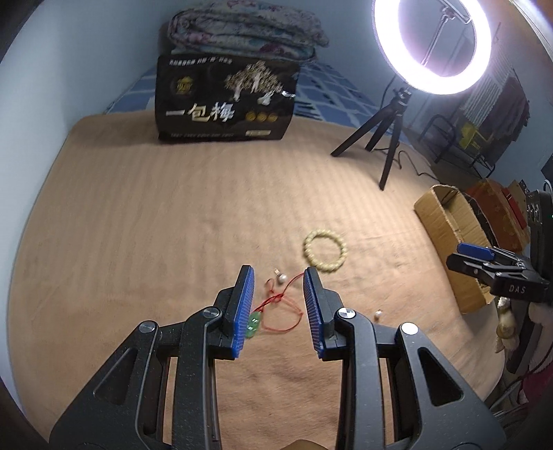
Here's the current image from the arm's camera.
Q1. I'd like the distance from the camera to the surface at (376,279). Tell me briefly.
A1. Roughly 0.258 m.

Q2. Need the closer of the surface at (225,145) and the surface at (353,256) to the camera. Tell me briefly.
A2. The surface at (353,256), it seems.

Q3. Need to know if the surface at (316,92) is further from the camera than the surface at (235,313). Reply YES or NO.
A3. YES

